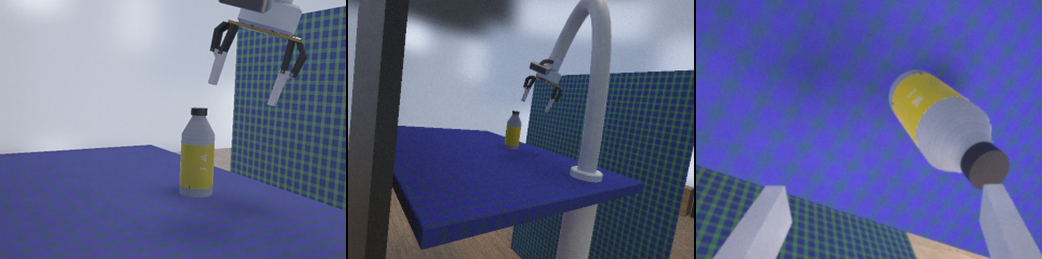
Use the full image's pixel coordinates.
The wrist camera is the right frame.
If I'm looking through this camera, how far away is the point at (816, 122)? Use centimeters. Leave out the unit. 32.4
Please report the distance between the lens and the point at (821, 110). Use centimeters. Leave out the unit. 31.9
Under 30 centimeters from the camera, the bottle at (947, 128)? Yes
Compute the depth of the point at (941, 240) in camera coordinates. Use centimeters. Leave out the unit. 43.6
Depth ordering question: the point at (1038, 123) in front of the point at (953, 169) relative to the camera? No
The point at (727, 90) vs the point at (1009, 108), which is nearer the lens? point at (727, 90)
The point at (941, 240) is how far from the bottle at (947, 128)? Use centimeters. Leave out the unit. 27.8
